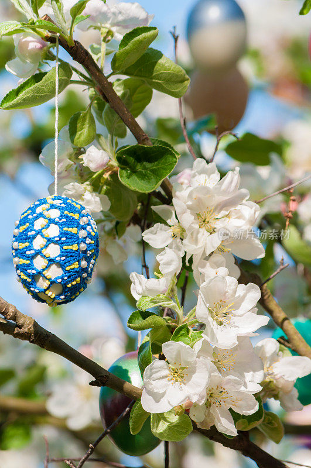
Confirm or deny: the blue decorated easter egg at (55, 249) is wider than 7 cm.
No
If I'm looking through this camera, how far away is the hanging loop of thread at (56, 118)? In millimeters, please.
397 mm or so.
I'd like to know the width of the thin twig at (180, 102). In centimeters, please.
Somewhere near 0.2 cm.
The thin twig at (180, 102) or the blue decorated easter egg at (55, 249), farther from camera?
The thin twig, by depth.
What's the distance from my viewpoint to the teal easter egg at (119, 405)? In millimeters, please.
Around 436 mm.
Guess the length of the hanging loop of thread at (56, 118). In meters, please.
Around 0.082 m long.
